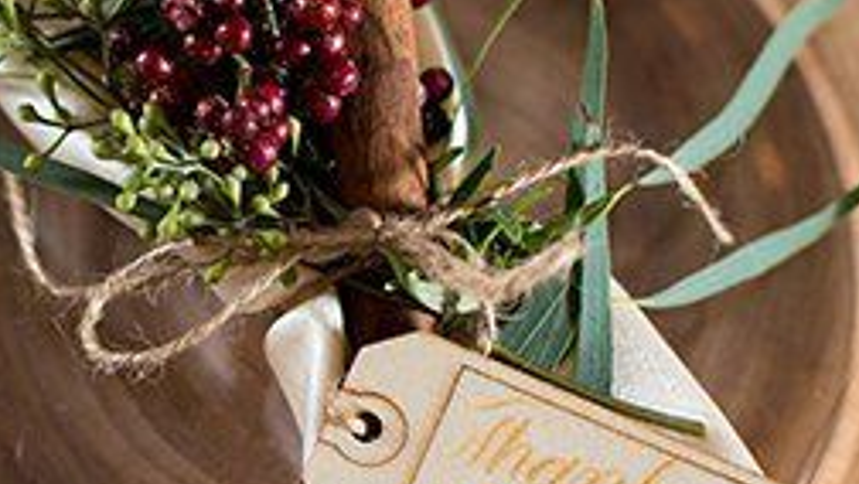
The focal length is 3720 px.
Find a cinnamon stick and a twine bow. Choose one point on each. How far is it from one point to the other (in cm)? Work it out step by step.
Cinnamon stick: at (383, 138), depth ~ 67.2 cm
Twine bow: at (332, 260), depth ~ 68.4 cm
Offset in the image plane ~ 2.4 cm
Depth offset = 68.4 - 67.2 = 1.2 cm
Total distance = sqrt(offset in the image plane**2 + depth offset**2) = sqrt(2.4**2 + 1.2**2) = 2.7 cm
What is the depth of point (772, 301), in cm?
72.3
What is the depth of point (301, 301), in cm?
68.6
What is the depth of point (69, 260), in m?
0.734
